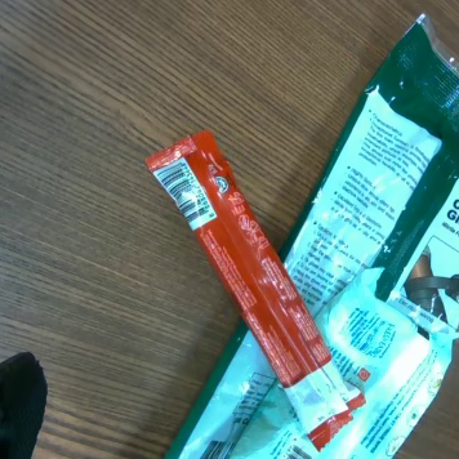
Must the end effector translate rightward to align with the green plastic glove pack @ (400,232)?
Yes
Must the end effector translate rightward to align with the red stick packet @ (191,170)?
No
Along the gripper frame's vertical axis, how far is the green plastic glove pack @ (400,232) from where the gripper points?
You'd move 0.031 m down.
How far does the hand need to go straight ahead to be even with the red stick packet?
0.113 m along the approach axis.
